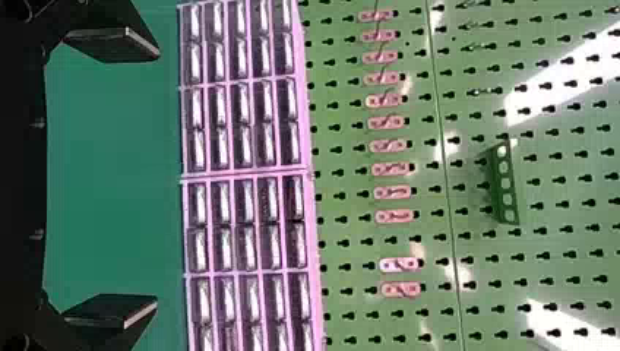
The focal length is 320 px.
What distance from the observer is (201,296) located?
0.524 m

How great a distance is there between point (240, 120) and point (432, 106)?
1.330 feet

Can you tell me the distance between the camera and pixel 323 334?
647 mm

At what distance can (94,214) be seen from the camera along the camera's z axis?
360 millimetres

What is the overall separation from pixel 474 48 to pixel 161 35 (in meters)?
0.625

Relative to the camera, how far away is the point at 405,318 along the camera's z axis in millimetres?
640

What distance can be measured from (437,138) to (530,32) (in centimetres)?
30.2

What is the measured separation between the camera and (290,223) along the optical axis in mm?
524

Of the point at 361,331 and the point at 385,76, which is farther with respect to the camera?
the point at 385,76

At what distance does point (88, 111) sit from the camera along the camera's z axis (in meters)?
0.362

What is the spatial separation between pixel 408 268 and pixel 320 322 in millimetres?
208

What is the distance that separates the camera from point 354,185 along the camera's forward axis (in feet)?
2.214

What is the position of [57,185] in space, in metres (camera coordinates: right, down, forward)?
(-0.256, 0.007, 0.315)

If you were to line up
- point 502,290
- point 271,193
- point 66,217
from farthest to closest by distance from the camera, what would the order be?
point 502,290 > point 271,193 > point 66,217

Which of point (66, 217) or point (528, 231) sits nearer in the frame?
point (66, 217)

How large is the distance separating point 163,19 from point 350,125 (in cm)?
40.3

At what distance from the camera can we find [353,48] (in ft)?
2.302

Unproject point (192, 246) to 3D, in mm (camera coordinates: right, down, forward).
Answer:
(-201, 115, 531)

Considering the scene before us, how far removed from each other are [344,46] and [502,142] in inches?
15.18

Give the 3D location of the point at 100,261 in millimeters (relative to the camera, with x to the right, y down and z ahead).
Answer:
(-246, 96, 365)

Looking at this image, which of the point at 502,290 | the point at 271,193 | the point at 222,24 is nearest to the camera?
the point at 271,193

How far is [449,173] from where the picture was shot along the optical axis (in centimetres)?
65.8

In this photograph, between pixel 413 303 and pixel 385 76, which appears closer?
pixel 413 303
